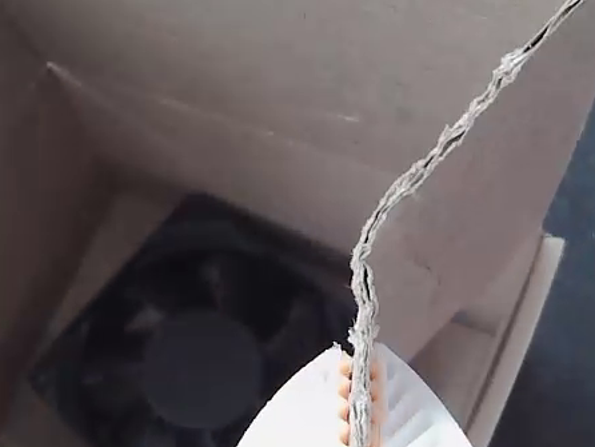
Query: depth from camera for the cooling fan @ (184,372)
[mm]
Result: 226 mm
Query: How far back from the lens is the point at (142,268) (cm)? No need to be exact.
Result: 24 cm
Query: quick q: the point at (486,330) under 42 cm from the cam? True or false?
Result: True
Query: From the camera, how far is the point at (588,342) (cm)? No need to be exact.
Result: 25 cm
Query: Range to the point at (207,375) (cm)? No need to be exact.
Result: 22 cm
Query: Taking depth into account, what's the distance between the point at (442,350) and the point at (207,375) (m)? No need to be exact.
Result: 0.09 m
